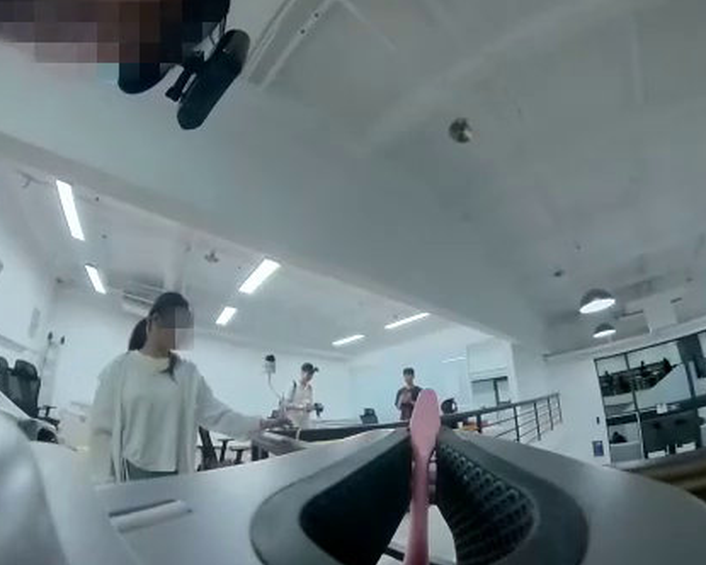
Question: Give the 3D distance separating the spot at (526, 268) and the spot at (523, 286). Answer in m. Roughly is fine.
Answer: 0.5 meters.

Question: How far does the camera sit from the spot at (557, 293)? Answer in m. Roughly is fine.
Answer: 3.6 meters.

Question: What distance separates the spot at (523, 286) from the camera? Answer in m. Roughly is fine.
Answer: 3.7 meters.

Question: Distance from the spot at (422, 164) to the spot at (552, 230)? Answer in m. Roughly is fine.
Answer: 1.9 meters.

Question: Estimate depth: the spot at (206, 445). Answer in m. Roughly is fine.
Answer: 2.2 meters.

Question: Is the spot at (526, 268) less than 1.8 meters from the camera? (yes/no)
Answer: No.

